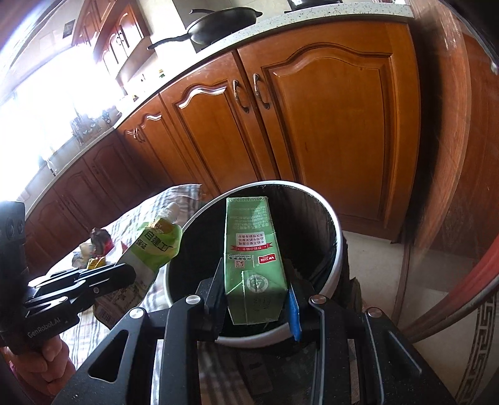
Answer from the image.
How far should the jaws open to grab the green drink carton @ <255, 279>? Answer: About 1.2 inches.
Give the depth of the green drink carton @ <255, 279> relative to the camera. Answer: Somewhere near 3.7 inches.
